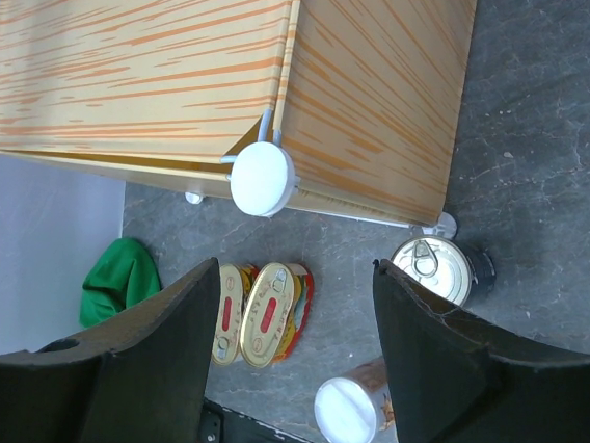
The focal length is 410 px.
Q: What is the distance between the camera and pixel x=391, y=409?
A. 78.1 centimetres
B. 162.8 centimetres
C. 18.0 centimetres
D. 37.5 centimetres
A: D
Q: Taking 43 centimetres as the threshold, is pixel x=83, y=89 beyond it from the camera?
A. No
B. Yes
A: A
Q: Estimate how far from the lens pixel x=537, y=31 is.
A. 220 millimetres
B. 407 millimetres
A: B
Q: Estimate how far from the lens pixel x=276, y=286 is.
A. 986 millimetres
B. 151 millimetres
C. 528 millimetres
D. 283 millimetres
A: C
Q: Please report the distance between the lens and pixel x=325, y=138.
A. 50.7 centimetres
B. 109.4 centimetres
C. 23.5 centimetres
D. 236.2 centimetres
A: C
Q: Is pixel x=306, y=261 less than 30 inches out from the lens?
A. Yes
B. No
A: A
